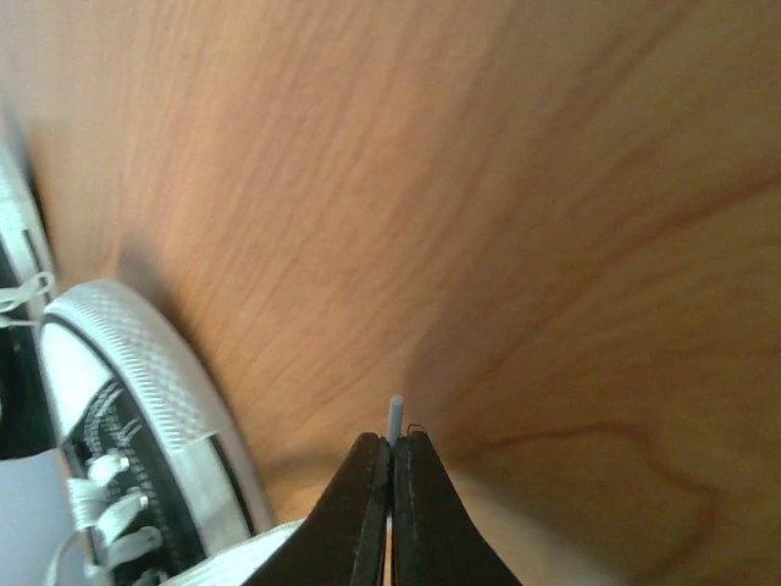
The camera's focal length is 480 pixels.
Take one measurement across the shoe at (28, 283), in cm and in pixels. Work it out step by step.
Physical size ≈ 20.0 cm
Edge pixels: (28, 187), (28, 455)
Apparent size = 455 - 187 = 268 px
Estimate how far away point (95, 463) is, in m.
0.17
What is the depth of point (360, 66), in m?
0.09
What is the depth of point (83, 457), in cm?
18.7
